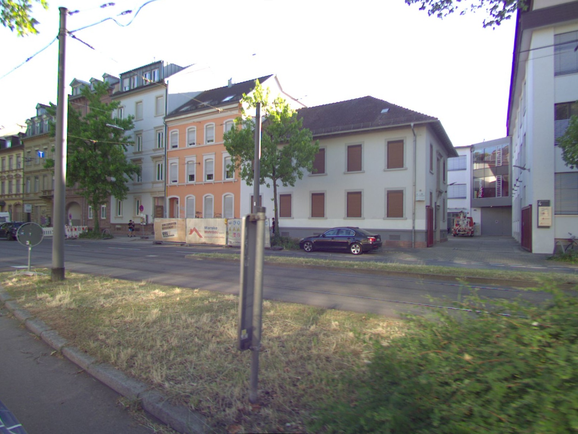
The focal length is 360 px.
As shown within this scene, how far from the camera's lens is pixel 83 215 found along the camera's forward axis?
42.1 metres

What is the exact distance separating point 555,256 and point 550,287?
9.97 m

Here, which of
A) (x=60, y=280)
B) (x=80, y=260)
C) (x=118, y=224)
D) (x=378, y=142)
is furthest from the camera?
(x=118, y=224)

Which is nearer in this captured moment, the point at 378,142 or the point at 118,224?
the point at 378,142

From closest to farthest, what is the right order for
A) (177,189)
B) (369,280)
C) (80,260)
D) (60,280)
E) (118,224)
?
(60,280) → (369,280) → (80,260) → (177,189) → (118,224)

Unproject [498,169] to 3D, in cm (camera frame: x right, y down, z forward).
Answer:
(2586, -569, 4600)

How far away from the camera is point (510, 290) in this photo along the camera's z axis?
9281mm

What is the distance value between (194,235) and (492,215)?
131ft

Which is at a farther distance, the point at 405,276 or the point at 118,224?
the point at 118,224

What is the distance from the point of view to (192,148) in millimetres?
33564

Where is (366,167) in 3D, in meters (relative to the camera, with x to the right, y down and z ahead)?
(5.34, -3.34, 25.41)

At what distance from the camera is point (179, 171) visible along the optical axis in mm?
34450

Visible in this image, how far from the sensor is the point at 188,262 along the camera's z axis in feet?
49.5

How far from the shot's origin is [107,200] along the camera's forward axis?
112ft

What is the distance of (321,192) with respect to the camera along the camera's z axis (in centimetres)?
2701

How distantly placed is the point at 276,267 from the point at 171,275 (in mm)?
3878

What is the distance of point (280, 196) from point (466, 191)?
32.0 metres

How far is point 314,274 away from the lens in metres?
11.9

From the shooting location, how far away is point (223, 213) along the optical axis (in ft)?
104

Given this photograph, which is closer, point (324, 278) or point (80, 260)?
point (324, 278)

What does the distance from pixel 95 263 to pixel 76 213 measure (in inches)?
1486

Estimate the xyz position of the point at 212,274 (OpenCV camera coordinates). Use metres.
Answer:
(-2.44, 1.77, 11.42)

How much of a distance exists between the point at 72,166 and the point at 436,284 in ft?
103
